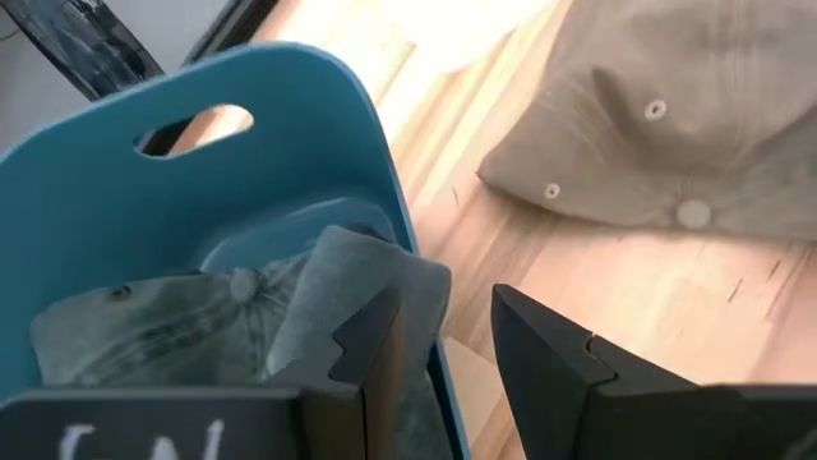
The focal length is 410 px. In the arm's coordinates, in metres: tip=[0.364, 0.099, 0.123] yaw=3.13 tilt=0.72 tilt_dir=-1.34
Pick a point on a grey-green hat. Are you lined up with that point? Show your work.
Grey-green hat: pixel (192, 321)
Spot straight below the gripper: (480, 346)
Error right in the picture ~ -0.127 m
Error up in the picture ~ 0.009 m
Picture right, in the arm's axes = (cos(yaw), sin(yaw)) = (cos(3.13), sin(3.13)) = (-1.000, 0.012)
Picture up, in the arm's axes = (-sin(yaw), cos(yaw)) = (-0.012, -1.000)
Move = error right * picture right + error up * picture up = -0.127 * (-1.000, 0.012) + 0.009 * (-0.012, -1.000) = (0.127, -0.011) m
Target = tip + move = (0.364, 0.099) + (0.127, -0.011) = (0.491, 0.088) m
Distance to move = sqrt(0.127**2 + (-0.011)**2) = 0.127 m
Lined up (within 0.02 m)? 0.127 >= 0.02, so no
